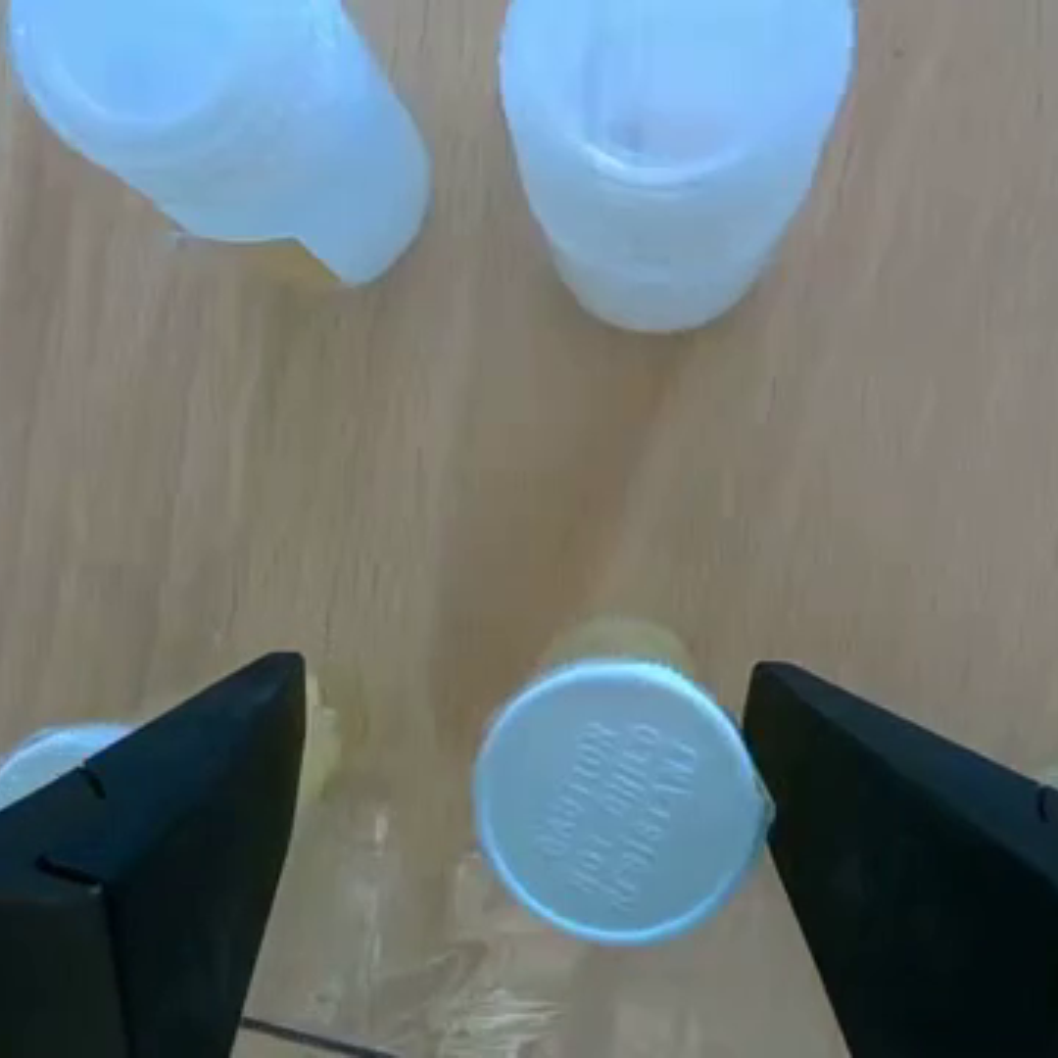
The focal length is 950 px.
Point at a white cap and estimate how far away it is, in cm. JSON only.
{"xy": [612, 800], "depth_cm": 8.9}
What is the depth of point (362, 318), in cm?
15.2
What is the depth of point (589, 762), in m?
0.09
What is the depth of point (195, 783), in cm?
7.3
